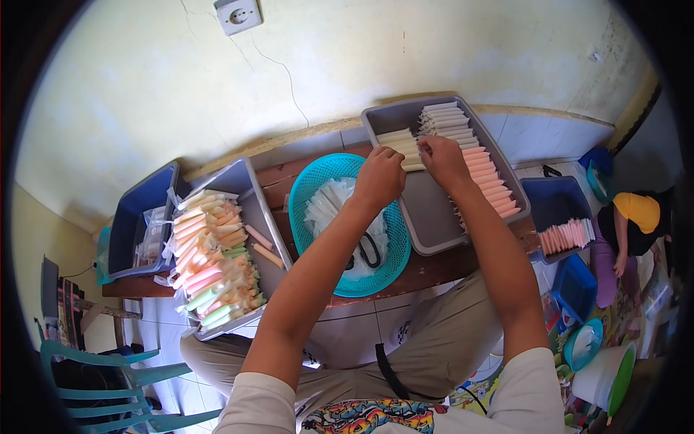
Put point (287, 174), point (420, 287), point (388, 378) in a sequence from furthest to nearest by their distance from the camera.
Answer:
point (287, 174) > point (420, 287) > point (388, 378)

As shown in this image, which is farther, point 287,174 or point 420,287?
point 287,174

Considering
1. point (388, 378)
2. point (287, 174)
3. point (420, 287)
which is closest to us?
point (388, 378)

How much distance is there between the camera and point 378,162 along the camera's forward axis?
14.90 inches

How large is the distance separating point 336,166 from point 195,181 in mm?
491

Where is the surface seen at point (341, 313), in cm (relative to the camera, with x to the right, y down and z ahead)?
(-3.4, 32.6, 78.3)

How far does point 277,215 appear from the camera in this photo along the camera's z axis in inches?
24.48

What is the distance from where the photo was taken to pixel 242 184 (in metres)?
0.581

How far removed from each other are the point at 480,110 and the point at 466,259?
51.2 centimetres

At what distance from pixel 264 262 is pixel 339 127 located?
1.398 feet

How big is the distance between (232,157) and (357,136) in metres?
0.403

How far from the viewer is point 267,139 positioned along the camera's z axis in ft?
2.017

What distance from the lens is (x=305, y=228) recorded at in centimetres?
49.3

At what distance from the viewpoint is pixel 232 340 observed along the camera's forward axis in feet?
1.306

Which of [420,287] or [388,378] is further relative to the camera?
[420,287]

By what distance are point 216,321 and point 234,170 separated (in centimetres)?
39.9

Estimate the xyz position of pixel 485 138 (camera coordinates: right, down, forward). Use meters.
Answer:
(0.345, -0.223, 0.459)

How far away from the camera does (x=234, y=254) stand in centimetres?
49.5

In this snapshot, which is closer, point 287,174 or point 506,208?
point 506,208

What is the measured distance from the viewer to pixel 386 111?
51.4 centimetres

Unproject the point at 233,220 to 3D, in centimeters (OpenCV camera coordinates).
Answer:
(-30.2, -1.2, 52.1)

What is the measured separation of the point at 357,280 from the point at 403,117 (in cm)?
44.4

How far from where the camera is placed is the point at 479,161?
464 mm
